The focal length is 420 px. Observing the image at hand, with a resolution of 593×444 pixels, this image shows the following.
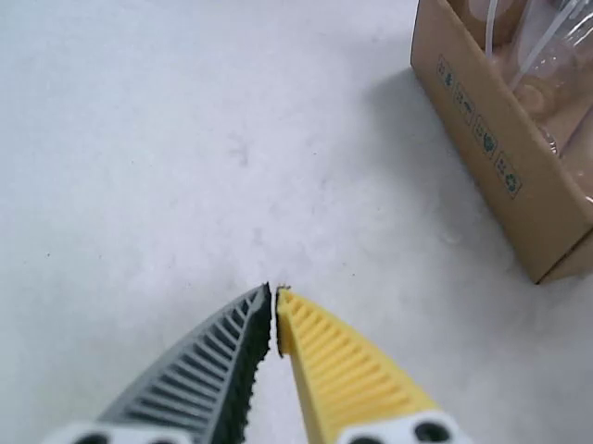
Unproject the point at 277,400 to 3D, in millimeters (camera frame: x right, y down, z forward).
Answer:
(-8, 71, 168)

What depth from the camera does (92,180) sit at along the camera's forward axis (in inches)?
9.46

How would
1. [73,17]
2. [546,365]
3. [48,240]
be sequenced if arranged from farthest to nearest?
[73,17] → [48,240] → [546,365]

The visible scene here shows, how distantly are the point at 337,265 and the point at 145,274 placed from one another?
94mm

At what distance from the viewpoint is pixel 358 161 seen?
223mm

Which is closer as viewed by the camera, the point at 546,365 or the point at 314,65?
the point at 546,365

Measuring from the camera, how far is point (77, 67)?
29.6cm

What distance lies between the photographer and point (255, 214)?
214 mm

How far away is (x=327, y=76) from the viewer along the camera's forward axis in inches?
10.21

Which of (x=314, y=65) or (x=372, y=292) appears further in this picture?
(x=314, y=65)

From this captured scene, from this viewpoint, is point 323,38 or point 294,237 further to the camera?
point 323,38

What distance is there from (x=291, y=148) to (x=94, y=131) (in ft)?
0.416

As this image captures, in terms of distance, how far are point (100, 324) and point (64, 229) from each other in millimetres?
63

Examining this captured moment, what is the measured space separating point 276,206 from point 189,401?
0.435 feet

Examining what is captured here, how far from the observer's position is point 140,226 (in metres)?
0.220

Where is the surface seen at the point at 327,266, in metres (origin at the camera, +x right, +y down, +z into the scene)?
(0.014, 0.020, 0.194)

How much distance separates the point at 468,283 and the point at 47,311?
0.196 m

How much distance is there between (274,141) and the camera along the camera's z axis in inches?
9.35

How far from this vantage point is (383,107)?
0.240m

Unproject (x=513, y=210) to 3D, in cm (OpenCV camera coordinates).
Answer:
(9.3, -0.6, 18.2)

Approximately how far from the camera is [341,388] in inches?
3.80

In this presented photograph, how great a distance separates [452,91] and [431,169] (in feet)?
0.132

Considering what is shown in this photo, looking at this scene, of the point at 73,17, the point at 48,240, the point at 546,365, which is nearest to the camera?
the point at 546,365
